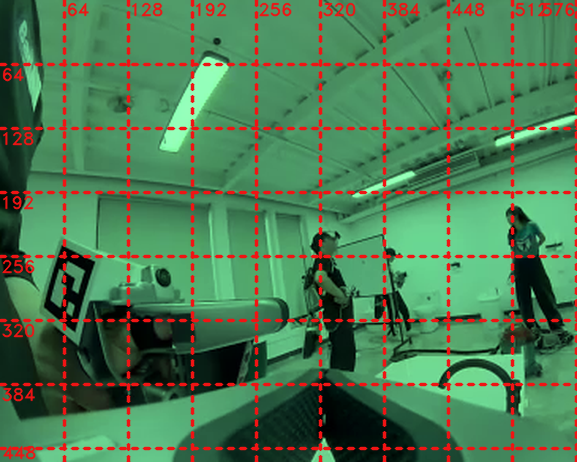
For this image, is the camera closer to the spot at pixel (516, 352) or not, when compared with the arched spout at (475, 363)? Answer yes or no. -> no
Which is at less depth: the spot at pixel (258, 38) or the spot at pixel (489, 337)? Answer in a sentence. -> Between the spot at pixel (258, 38) and the spot at pixel (489, 337), the one that comes first in depth is the spot at pixel (258, 38).
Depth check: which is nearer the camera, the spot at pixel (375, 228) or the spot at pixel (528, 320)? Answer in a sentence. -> In the comparison between the spot at pixel (375, 228) and the spot at pixel (528, 320), the closer to the camera is the spot at pixel (528, 320).
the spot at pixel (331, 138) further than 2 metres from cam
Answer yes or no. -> yes
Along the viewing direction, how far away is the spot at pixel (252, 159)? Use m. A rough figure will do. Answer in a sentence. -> The image puts the spot at pixel (252, 159) at a depth of 3.1 metres.
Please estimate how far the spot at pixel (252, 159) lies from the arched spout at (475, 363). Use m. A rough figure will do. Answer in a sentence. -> The real-world distance between the spot at pixel (252, 159) and the arched spout at (475, 363) is approximately 3.1 metres.
